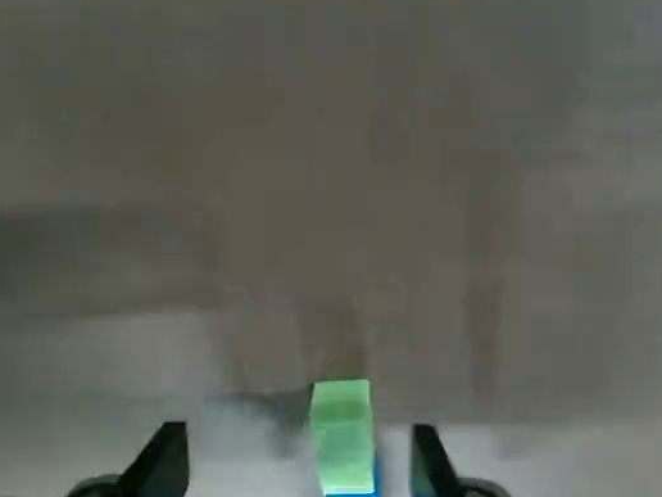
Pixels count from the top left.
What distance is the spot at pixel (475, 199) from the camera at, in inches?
About 5.8 inches.
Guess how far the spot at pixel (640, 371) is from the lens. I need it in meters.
About 0.169 meters.
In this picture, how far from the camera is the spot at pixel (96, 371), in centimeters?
About 18.4 centimeters.
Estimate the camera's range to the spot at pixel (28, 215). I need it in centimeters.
About 15.8 centimeters.
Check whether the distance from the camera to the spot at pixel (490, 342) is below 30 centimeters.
Yes.
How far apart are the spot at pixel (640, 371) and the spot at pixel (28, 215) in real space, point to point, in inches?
About 8.3 inches.
